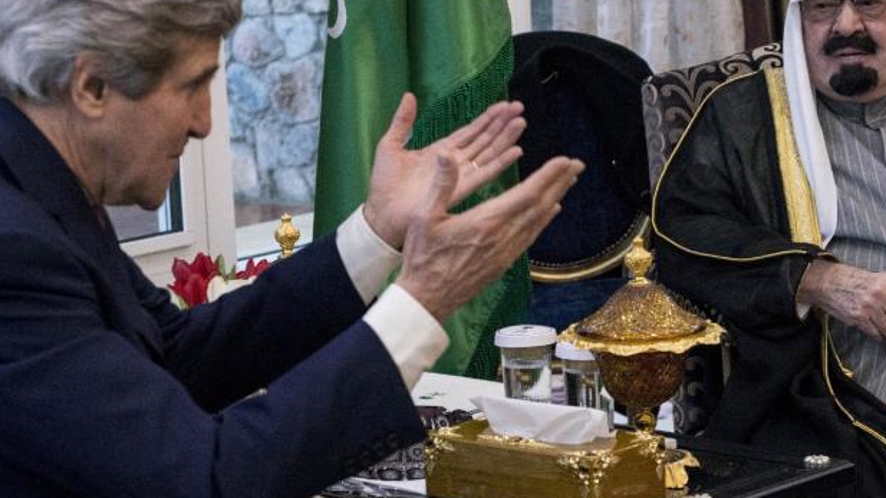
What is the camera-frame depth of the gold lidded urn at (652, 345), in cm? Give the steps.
Edges: (718, 324), (636, 429)
True size across the line of sight ≈ 18.5 cm
Size in pixels = √((718 - 636)² + (429 - 324)²) = 133 px
Focal length ≈ 1780 px
Depth = focal length × true size / size in pixels = 1780 × 18.5 / 133 = 247.6 cm
